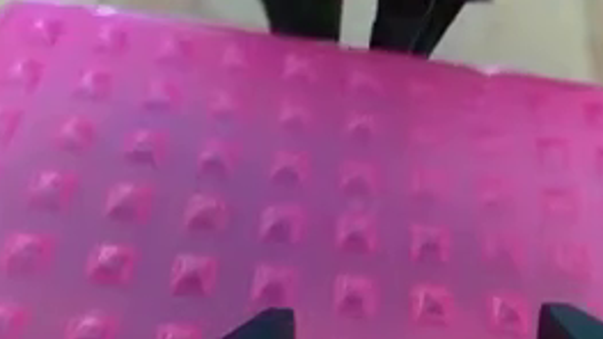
**Who's closer to the camera, the spot at pixel (267, 271) or the spot at pixel (280, 8)?**
the spot at pixel (267, 271)

**I need to know: is the spot at pixel (72, 69) over 30 centimetres from the camera? Write 1 for yes and 0 for no.**
0

**How distant is the spot at pixel (267, 271) from the spot at pixel (280, 8)?**
12.1 centimetres

**What's the 3D distance the spot at pixel (161, 85) to the spot at pixel (134, 88)?**
0.7 centimetres

**Find the distance between the spot at pixel (145, 186) and the camera.**
16.9 centimetres

**How far from the camera would you say the spot at pixel (161, 85) is?**
19.2 centimetres

**Please estimate how far the spot at pixel (145, 186) lies from the spot at pixel (72, 69).**
4.4 centimetres

